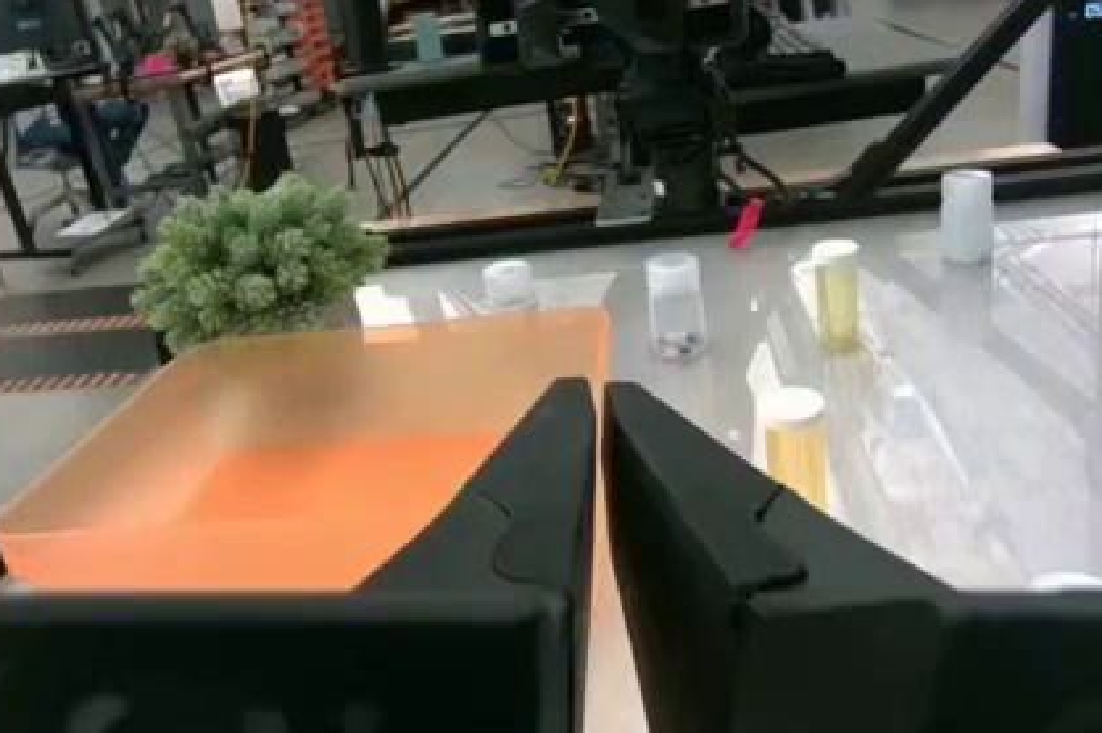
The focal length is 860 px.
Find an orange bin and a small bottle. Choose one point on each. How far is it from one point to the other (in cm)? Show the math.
Orange bin: pixel (299, 441), depth ≈ 48.4 cm
Small bottle: pixel (839, 315), depth ≈ 47.6 cm
Gap across the image ≈ 31.2 cm
Depth gap = 48.4 - 47.6 = 0.8 cm
Straight-line distance = √(gap across the image² + depth gap²) = √(31.2² + 0.8²) = 31.2 cm
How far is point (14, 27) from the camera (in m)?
3.912
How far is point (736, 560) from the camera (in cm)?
6.2
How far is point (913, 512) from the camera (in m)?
0.326
